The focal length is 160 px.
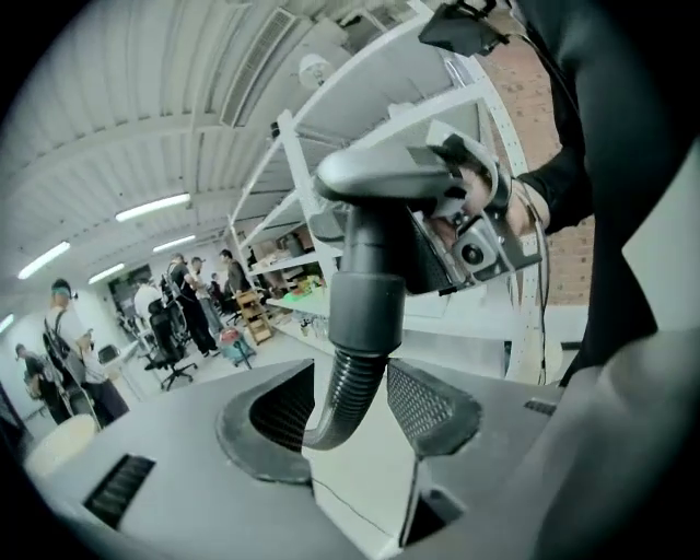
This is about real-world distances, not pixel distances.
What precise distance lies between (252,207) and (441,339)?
265.3 cm

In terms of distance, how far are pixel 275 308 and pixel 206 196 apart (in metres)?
2.87

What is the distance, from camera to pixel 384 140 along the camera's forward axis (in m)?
0.55

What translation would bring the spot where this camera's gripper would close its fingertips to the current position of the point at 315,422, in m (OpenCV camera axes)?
(-0.265, 0.942, 0.814)

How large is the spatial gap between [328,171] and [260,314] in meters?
2.73

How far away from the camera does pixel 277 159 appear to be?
1.14 metres

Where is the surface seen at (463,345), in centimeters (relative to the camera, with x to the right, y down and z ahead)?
(79.7, 47.8, 102.7)

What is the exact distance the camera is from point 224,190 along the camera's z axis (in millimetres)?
2866

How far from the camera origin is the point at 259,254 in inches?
130.04

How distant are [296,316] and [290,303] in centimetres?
60.2

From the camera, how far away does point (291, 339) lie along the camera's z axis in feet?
7.06

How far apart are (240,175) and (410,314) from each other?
3.87m

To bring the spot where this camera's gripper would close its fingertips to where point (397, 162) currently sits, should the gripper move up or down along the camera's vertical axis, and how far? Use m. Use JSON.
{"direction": "up", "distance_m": 0.132}

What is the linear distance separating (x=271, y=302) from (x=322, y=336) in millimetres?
934

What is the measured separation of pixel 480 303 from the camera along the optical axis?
2.334ft

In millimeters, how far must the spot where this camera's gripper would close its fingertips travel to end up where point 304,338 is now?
1886

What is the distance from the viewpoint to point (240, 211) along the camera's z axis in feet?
6.31

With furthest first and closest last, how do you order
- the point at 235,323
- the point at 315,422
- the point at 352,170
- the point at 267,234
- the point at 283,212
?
the point at 235,323 → the point at 267,234 → the point at 283,212 → the point at 315,422 → the point at 352,170

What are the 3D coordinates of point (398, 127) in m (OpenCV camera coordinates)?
(0.172, -0.572, 0.485)

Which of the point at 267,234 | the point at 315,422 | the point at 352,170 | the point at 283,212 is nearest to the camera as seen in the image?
the point at 352,170

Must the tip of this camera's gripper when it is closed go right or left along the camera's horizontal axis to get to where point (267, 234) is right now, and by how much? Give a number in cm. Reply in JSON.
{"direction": "left", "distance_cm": 113.5}

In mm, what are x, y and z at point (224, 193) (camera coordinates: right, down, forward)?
(-2811, -1893, 2882)

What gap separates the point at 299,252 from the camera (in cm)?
147.6

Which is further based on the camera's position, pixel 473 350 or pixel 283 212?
pixel 283 212

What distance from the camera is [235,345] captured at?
5.838 feet

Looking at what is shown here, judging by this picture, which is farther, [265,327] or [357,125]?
[265,327]
